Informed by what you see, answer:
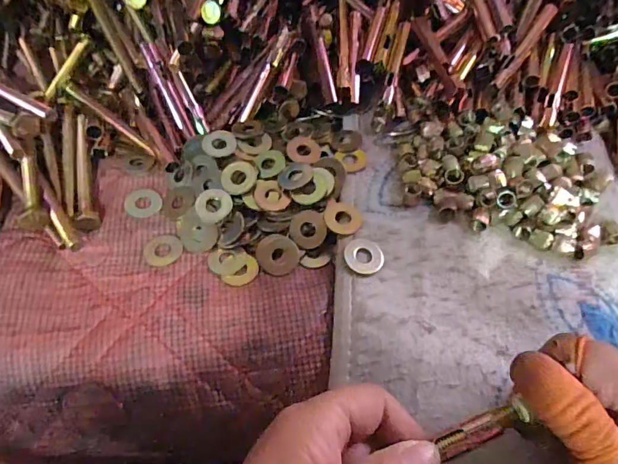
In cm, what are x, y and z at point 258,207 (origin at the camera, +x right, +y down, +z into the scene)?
(-3.4, -1.6, 29.1)

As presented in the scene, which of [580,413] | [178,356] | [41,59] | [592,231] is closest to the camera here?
[580,413]

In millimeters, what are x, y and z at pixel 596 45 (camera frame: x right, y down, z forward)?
(252, -163, 380)

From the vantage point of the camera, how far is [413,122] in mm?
336

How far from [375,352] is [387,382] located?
0.055 feet

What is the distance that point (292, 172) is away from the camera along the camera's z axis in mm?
301

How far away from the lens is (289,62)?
0.332 m

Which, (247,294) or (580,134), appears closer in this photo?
(247,294)

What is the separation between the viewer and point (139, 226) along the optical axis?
0.292 meters

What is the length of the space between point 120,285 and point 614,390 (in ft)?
0.846

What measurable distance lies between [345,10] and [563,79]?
0.177 m

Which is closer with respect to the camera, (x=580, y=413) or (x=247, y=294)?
(x=580, y=413)

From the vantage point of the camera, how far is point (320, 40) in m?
0.338

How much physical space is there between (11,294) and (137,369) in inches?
3.53

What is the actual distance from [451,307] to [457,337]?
0.019 meters

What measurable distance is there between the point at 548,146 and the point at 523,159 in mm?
24

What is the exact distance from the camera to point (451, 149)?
30.7cm

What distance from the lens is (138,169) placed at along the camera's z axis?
0.321 meters

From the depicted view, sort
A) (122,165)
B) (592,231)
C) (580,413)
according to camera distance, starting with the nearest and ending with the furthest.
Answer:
1. (580,413)
2. (592,231)
3. (122,165)

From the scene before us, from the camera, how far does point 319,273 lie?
27.3cm

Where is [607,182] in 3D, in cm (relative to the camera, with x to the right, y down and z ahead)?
(20.9, -3.5, 30.5)

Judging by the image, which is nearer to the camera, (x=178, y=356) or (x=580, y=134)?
(x=178, y=356)

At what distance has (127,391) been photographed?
0.245m
